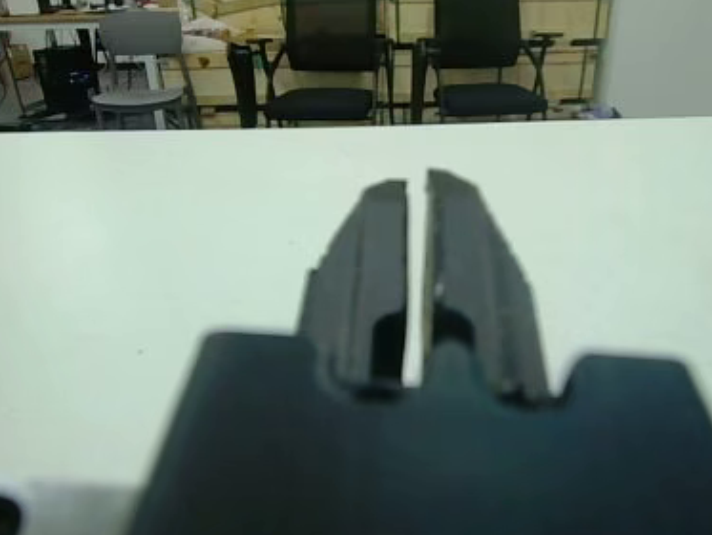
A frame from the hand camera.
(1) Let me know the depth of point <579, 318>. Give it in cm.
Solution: About 29.6 cm.
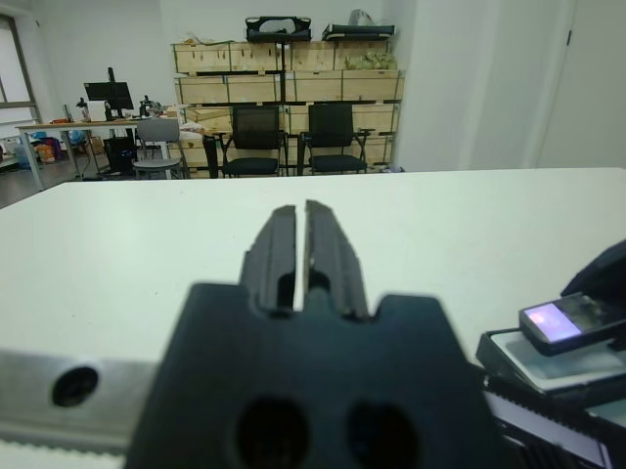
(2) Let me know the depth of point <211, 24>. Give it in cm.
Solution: About 293.2 cm.
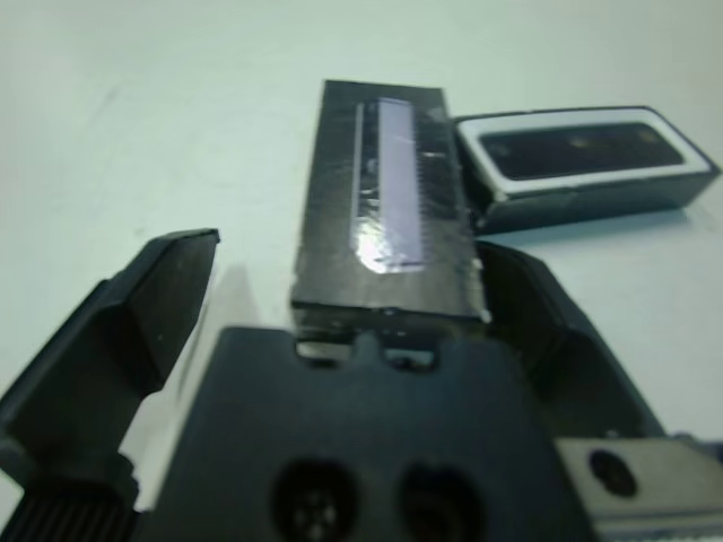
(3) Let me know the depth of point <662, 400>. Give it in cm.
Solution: About 10.6 cm.
